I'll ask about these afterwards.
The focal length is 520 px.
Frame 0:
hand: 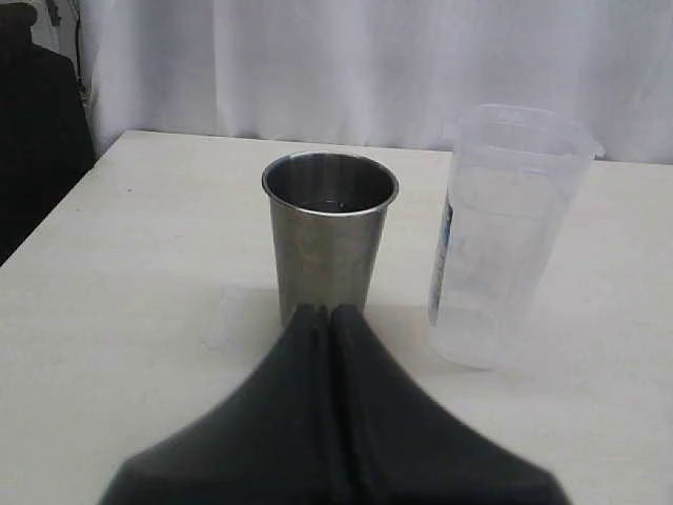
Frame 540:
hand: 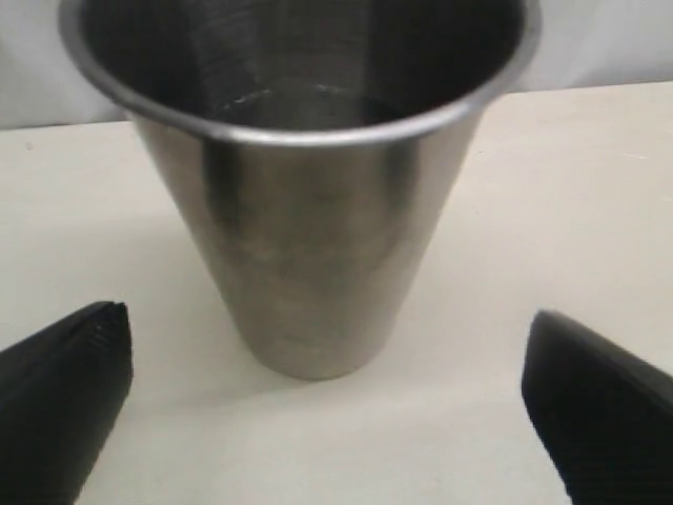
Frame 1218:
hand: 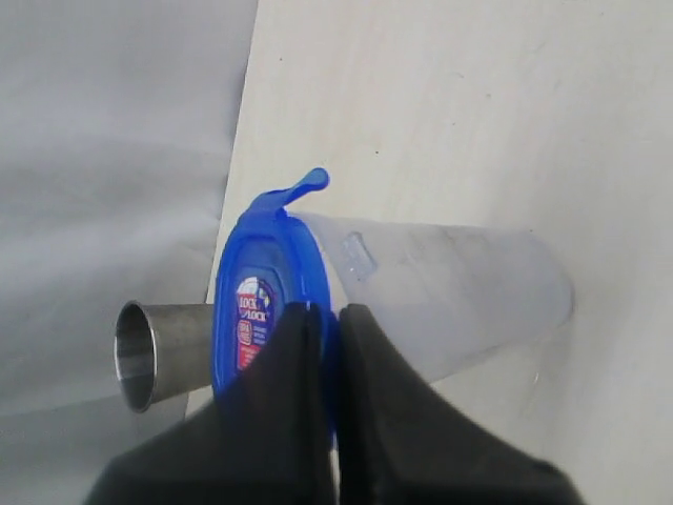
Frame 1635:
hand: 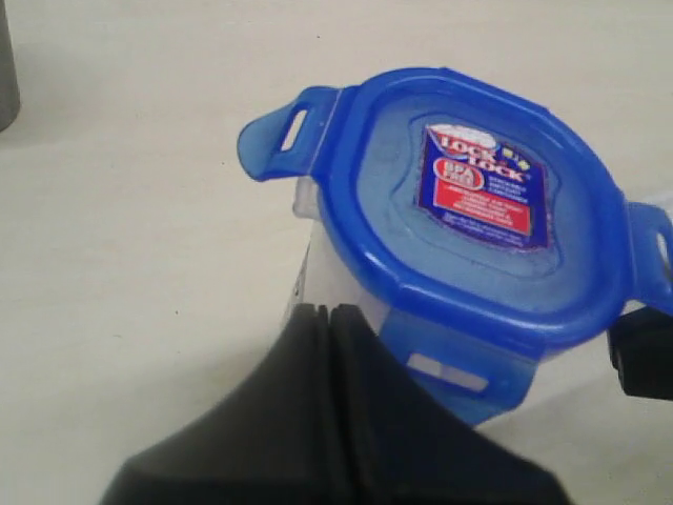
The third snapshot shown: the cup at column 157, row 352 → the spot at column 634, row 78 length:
35.2 cm
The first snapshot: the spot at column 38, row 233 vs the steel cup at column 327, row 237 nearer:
The steel cup at column 327, row 237
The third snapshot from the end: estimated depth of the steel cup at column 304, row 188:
8.8 cm
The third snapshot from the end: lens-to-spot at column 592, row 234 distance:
21.7 cm
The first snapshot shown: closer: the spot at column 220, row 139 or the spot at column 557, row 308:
The spot at column 557, row 308
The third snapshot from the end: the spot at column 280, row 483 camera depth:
15.9 cm
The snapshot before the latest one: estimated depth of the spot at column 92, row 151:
46.3 cm
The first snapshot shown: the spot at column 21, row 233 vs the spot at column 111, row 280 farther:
The spot at column 21, row 233
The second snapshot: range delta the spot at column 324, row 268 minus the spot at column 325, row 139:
3.8 cm
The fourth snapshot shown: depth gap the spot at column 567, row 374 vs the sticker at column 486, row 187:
17.9 cm
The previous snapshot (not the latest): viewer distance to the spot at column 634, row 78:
25.5 cm
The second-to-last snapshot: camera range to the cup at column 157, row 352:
39.1 cm
